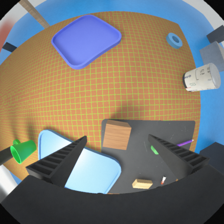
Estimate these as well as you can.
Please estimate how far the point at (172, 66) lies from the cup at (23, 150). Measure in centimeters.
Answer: 55.3cm.
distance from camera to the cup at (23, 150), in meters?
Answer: 0.171m.
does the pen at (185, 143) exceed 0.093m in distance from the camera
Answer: Yes.
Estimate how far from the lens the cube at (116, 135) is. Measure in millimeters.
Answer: 179mm.
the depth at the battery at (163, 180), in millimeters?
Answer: 238mm.
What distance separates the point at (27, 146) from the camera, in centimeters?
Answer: 19.8cm.
